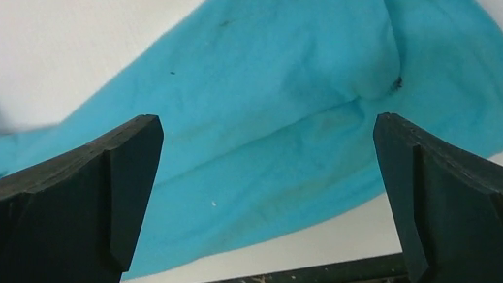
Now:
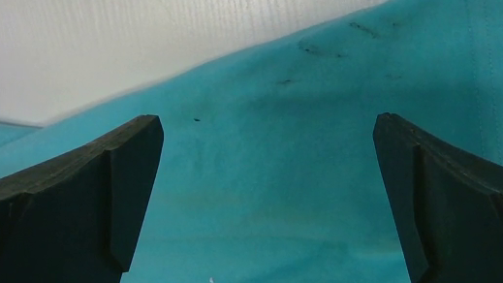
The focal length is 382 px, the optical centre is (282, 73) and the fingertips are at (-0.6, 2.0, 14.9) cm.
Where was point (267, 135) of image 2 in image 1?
[223, 69]
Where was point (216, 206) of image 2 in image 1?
[201, 137]
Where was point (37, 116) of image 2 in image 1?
[54, 117]
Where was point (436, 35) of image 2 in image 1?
out of view
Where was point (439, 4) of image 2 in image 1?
out of view
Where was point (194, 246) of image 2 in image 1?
[194, 178]
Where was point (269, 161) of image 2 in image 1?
[228, 89]
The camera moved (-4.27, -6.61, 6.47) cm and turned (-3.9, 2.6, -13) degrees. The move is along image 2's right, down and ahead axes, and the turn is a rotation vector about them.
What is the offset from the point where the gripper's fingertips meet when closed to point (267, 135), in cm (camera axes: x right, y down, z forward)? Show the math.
Same point in image 1: (223, 69)
Lens distortion: small
Corrected for the turn = (223, 69) rotated by (3.9, -2.6, 13) degrees = (210, 28)
Shift in y = 28 − 135 = -107 px
Pixels from centre = 28 − 73 = -45 px
Depth = (focal length × move down − pixels from centre × move ahead) / shift = (382 × (-6.61) − (-45) × 6.47) / (-107) = (-2525.02 − (-291.15)) / (-107) = -2233.87 / (-107) = 20.9 cm
Right of the camera = (x − centre x) × depth / focal length = (267 − 282) × 20.9 / 382 = -0.8 cm
Down from the camera = (y − centre y) × depth / focal length = (135 − 73) × 20.9 / 382 = 3.4 cm
From the fingertips = (right, down, depth) − fingertips = (-0.8, 3.4, 20.9) − (-0.6, 2.0, 14.9) = (-0.2, 1.4, 6.0) cm
If I closed now, would that point be between the fingertips? no
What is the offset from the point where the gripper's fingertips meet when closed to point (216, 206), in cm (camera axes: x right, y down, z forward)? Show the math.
Same point in image 1: (201, 137)
Lens distortion: small
Corrected for the turn = (201, 137) rotated by (3.9, -2.6, 13) degrees = (174, 89)
Shift in y = 89 − 206 = -117 px
Pixels from centre = 89 − 73 = 16 px
Depth = (focal length × move down − pixels from centre × move ahead) / shift = (382 × (-6.61) − 16 × 6.47) / (-117) = (-2525.02 − 103.52) / (-117) = -2628.54 / (-117) = 22.5 cm
Right of the camera = (x − centre x) × depth / focal length = (216 − 282) × 22.5 / 382 = -3.9 cm
Down from the camera = (y − centre y) × depth / focal length = (206 − 73) × 22.5 / 382 = 7.8 cm
From the fingertips = (right, down, depth) − fingertips = (-3.9, 7.8, 22.5) − (-0.6, 2.0, 14.9) = (-3.3, 5.8, 7.6) cm
If I closed now, would that point be between the fingertips? no
